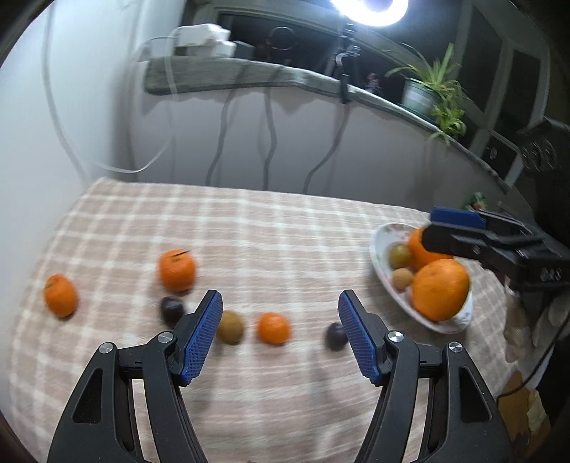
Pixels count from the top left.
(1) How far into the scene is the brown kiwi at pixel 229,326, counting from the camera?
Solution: The brown kiwi at pixel 229,326 sits about 15.2 cm away.
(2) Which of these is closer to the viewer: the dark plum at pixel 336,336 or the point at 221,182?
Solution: That would be the dark plum at pixel 336,336.
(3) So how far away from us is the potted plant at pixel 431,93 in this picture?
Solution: Looks like 41.6 cm.
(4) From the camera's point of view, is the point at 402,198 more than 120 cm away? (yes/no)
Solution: No.
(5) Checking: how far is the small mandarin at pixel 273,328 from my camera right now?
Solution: It's roughly 15.9 cm from the lens.
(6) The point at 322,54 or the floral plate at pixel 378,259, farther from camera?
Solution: The point at 322,54 is farther.
